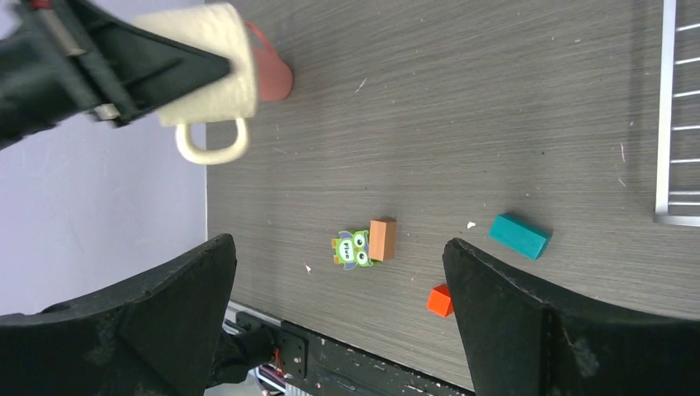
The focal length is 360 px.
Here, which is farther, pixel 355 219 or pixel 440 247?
pixel 355 219

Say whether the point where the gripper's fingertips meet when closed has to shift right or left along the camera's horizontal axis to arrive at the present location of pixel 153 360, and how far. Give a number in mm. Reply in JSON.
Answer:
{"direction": "left", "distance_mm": 43}

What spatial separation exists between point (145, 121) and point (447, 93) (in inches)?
25.45

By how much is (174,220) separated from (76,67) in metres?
0.636

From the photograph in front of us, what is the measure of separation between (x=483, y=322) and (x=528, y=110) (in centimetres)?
31.5

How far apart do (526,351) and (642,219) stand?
0.306 metres

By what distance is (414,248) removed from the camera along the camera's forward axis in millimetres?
448

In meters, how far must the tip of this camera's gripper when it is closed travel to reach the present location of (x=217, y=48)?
0.217

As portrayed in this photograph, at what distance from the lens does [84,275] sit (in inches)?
27.08

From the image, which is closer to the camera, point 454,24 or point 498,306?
point 498,306

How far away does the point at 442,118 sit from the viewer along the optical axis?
41.8 centimetres

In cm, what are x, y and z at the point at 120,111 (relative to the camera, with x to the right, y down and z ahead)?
(-15.9, -6.4, 24.9)

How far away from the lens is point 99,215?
27.62 inches

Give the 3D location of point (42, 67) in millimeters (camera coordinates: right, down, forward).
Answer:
(-198, -88, 231)

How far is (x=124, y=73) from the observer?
25.2cm

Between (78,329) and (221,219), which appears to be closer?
(78,329)

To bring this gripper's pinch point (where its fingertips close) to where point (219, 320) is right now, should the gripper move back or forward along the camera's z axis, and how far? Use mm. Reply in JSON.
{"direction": "back", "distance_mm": 18}

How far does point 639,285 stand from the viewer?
30.6 centimetres

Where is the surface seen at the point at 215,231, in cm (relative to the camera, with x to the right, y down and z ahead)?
(-27.7, 6.2, 76.0)

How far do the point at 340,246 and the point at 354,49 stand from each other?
0.277m

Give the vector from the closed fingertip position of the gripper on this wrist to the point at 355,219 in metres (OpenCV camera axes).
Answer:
(0.017, 0.007, 0.361)

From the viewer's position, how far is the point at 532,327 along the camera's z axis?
0.080 meters

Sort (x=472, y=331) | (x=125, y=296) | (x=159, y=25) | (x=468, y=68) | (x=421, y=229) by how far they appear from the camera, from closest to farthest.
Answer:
(x=125, y=296)
(x=472, y=331)
(x=159, y=25)
(x=468, y=68)
(x=421, y=229)

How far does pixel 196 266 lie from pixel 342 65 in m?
0.462

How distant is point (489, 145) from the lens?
38.4 centimetres

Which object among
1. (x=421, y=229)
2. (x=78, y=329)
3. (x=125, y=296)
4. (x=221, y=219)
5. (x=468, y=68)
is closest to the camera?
(x=78, y=329)

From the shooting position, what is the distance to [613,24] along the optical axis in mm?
310
